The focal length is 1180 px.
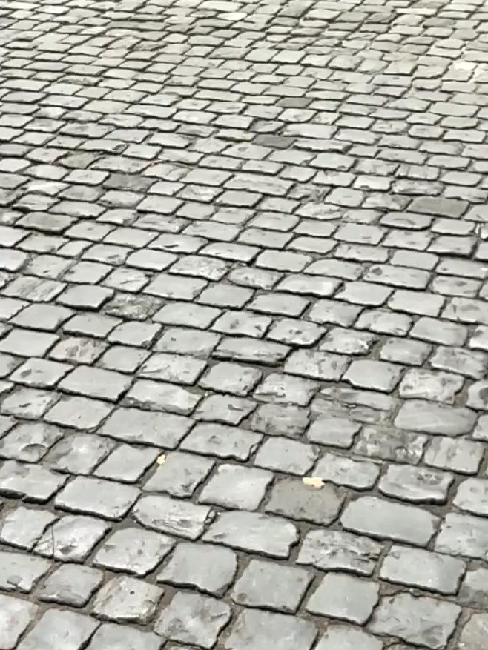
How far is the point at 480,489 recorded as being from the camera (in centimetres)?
243

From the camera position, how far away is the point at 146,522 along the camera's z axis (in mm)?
2395

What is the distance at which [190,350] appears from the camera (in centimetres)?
297

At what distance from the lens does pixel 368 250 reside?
133 inches

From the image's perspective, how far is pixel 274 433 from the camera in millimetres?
2644

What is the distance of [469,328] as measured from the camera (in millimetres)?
2983

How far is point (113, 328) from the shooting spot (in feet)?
10.2

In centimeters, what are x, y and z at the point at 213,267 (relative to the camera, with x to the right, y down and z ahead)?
(-9, -16, 336)

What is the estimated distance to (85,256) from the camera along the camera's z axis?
11.4 feet

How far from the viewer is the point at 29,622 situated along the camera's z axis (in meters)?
2.16
